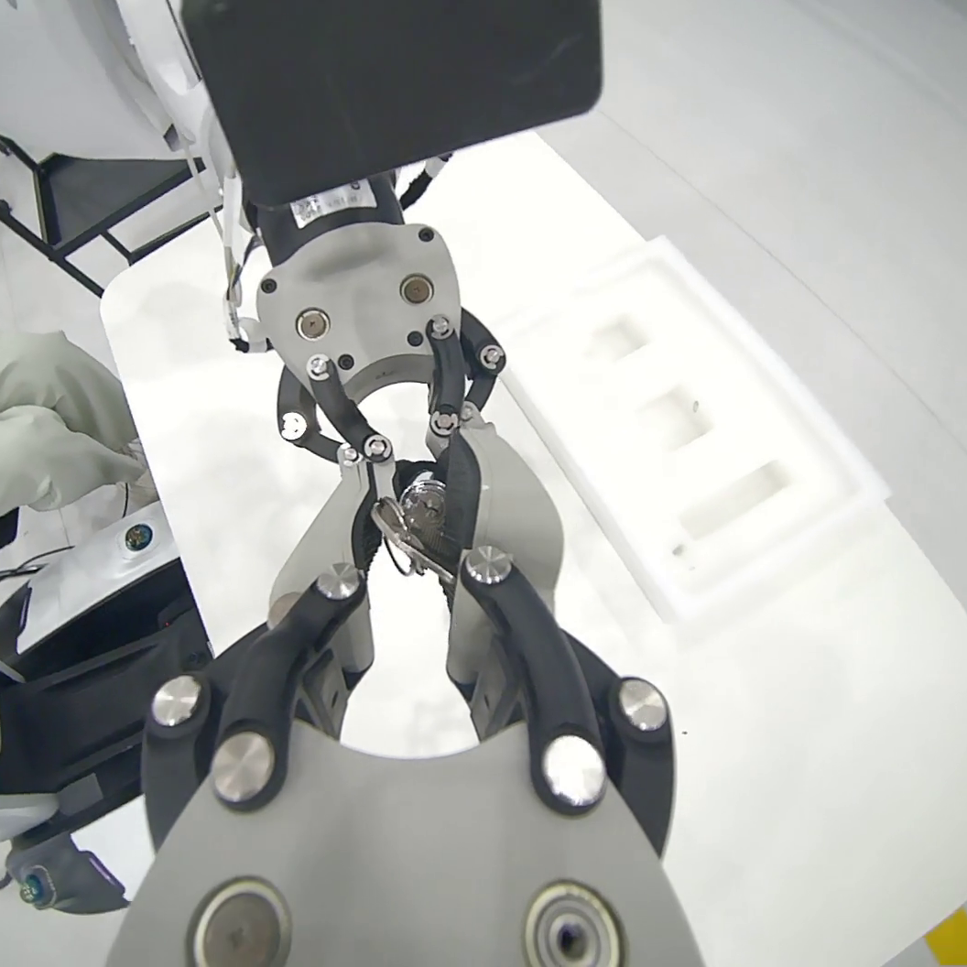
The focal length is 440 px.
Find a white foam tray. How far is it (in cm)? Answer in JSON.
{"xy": [712, 472], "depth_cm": 36.0}
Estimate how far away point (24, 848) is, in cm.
62.4
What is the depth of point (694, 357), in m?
0.383
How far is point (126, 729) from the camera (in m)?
0.678
